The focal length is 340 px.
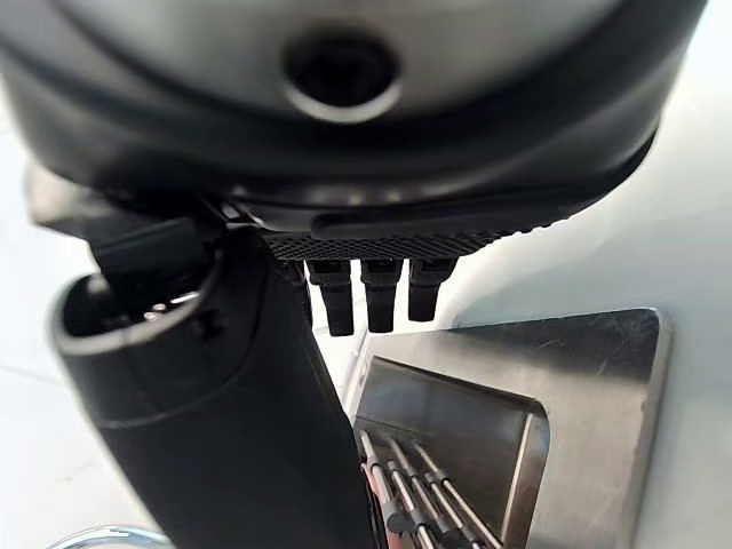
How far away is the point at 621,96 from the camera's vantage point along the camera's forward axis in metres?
0.047

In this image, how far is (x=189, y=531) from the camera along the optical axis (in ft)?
0.197

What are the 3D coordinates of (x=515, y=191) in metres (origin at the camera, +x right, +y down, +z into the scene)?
(0.026, -0.017, 0.060)

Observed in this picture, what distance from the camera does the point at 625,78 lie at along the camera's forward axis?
1.81 inches

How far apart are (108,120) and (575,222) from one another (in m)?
0.134

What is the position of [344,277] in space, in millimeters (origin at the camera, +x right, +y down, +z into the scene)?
(-8, -4, 136)

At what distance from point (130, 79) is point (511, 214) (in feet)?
0.200

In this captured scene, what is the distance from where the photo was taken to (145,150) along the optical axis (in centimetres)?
4.7

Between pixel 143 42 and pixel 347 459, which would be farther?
pixel 347 459

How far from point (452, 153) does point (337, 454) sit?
6.3 centimetres

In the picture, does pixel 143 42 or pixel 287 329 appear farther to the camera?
pixel 287 329

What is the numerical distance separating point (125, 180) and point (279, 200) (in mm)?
21

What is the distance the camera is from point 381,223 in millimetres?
62

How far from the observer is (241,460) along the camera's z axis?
0.189 ft

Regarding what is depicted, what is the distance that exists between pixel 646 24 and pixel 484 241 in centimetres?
5.2

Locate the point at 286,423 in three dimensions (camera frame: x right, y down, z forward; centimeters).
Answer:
(-1.4, 2.4, 6.1)

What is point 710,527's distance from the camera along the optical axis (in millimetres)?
55

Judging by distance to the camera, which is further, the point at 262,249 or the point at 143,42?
the point at 262,249

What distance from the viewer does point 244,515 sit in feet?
0.204

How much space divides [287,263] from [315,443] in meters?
0.051

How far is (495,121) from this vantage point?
0.049 m
